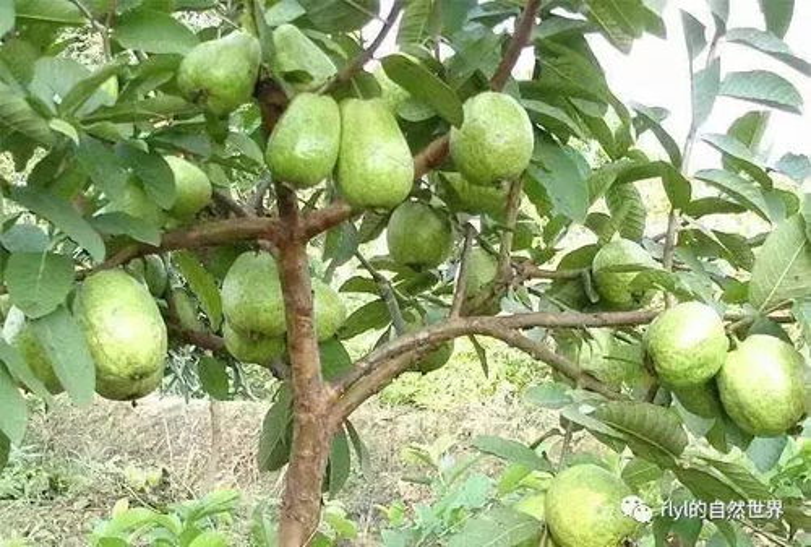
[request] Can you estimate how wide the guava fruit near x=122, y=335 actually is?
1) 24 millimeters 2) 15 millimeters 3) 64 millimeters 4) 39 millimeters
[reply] 3) 64 millimeters
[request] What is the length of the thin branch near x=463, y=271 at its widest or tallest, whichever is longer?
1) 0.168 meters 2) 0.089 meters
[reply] 2) 0.089 meters
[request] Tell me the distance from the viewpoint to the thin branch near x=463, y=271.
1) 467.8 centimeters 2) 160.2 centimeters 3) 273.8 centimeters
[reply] 2) 160.2 centimeters
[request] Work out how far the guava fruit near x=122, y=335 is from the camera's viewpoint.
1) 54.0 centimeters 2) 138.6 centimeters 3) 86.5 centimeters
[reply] 2) 138.6 centimeters
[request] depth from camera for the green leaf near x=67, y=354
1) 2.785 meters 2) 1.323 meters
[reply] 2) 1.323 meters
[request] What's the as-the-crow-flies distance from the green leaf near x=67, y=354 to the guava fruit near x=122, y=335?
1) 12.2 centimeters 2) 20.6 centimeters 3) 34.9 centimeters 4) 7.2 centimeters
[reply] 4) 7.2 centimeters
